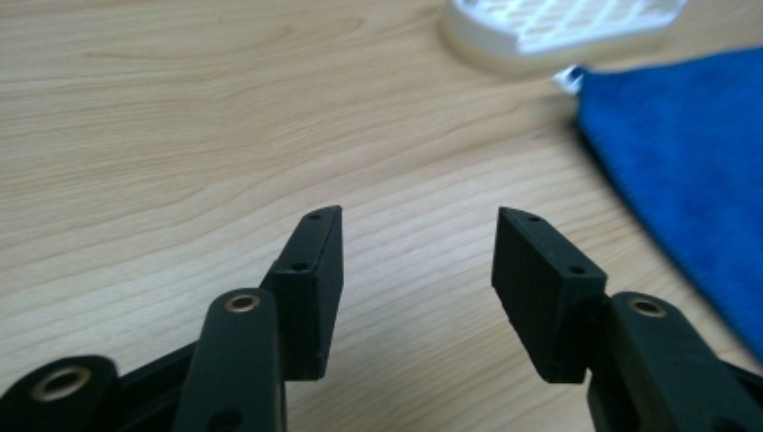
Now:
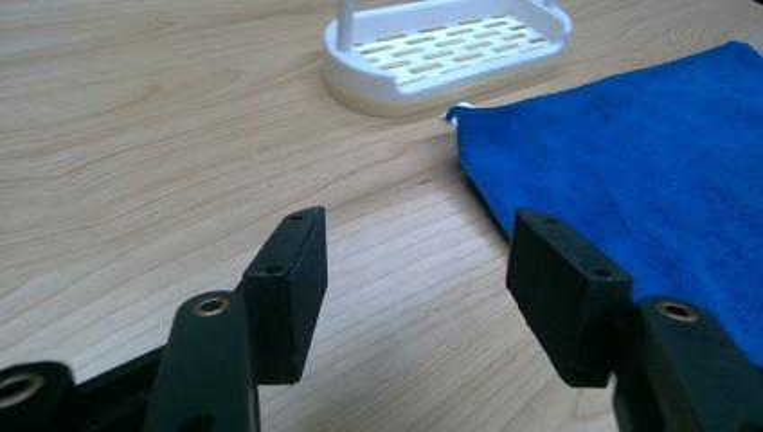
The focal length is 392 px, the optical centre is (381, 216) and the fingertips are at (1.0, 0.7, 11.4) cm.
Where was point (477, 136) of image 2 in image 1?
[594, 98]
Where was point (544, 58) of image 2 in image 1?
[655, 30]
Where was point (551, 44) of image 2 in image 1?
[661, 16]
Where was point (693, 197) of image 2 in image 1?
out of view
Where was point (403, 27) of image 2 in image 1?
out of view
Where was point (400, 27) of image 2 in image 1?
out of view
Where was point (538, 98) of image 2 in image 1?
[653, 67]
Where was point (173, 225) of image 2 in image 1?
[321, 151]
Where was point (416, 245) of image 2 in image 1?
[535, 191]
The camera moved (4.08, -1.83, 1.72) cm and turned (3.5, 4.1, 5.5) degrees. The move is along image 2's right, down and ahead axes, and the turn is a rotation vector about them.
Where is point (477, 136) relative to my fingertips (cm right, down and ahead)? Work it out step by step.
Match in image 1: (594, 98)
Lens distortion: small
Corrected for the turn = (594, 98) rotated by (-3.5, -4.1, -5.5) degrees = (545, 110)
Shift in x = 545 - 477 = 68 px
Pixels from centre = 545 - 381 = 164 px
Depth = (focal length * move right - pixels from centre * move ahead) / shift = (392 * 4.08 - 164 * 1.72) / 68 = (1599.36 - 282.08) / 68 = 1317.28 / 68 = 19.4 cm
Right of the camera = (x - centre x) * depth / focal length = (477 - 381) * 19.4 / 392 = 4.8 cm
Down from the camera = (y - centre y) * depth / focal length = (136 - 216) * 19.4 / 392 = -4.0 cm
Offset = (right, down, depth) - fingertips = (4.8, -4.0, 19.4) - (1.0, 0.7, 11.4) = (3.8, -4.7, 8.0) cm
Between the fingers? no
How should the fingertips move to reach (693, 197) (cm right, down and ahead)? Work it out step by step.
Match in image 1: out of view, so can't triangulate
Estimated depth ~ 19.8 cm
Right of the camera = (x - centre x) * depth / focal length = (693 - 381) * 19.8 / 392 = 15.8 cm
Down from the camera = (y - centre y) * depth / focal length = (197 - 216) * 19.8 / 392 = -1.0 cm
Offset = (right, down, depth) - fingertips = (15.8, -1.0, 19.8) - (1.0, 0.7, 11.4) = (14.8, -1.7, 8.4) cm
Between the fingers? no
